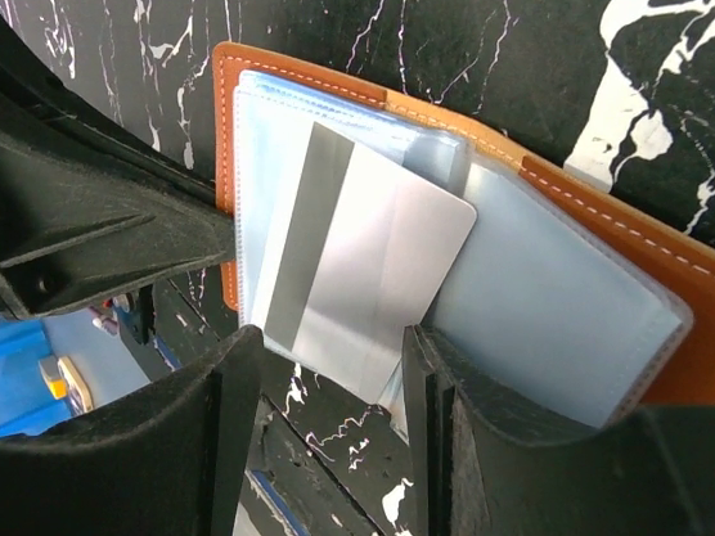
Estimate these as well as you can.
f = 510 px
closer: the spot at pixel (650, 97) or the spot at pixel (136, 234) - The spot at pixel (650, 97).
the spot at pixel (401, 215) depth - 13cm.
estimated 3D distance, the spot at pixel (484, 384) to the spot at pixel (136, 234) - 13cm.
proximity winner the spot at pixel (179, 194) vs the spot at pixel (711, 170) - The spot at pixel (711, 170).
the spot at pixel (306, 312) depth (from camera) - 16cm.
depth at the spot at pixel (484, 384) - 9cm.
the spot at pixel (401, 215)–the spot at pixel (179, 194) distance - 8cm.
